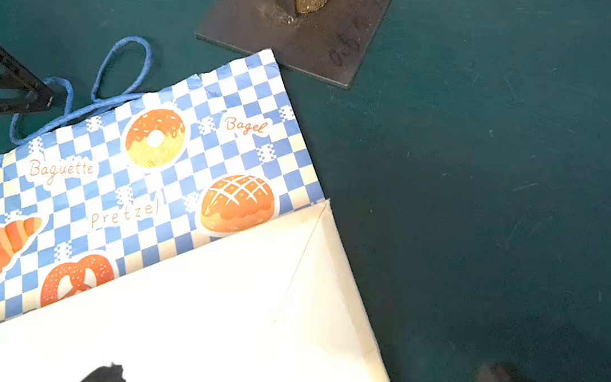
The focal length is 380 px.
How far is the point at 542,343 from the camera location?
214 mm

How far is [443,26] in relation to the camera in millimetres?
301

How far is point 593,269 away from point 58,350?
31.8cm

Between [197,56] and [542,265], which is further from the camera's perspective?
[197,56]

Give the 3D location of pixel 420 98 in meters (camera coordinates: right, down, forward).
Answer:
(0.084, -0.064, 0.280)

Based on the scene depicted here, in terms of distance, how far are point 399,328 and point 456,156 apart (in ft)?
0.370

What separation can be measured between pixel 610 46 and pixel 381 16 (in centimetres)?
16.5

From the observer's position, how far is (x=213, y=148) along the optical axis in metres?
0.280

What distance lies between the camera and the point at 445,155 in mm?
261

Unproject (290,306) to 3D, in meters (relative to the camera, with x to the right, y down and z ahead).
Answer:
(-0.009, 0.063, 0.225)

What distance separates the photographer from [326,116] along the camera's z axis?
11.15 inches

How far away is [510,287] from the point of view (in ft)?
0.743

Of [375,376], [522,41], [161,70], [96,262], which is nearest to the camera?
[375,376]

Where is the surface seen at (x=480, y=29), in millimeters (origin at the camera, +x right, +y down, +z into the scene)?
(136, -117, 296)

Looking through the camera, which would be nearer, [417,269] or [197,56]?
[417,269]

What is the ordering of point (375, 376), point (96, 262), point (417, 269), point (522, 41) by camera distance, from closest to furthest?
point (375, 376) → point (417, 269) → point (96, 262) → point (522, 41)

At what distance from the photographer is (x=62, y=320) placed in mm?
230

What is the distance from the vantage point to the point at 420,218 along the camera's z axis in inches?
9.74

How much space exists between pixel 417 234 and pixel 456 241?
0.077 feet

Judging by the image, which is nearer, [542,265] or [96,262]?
[542,265]

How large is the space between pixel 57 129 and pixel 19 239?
8.6cm

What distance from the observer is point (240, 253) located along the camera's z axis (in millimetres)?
233

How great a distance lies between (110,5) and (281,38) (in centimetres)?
17.8
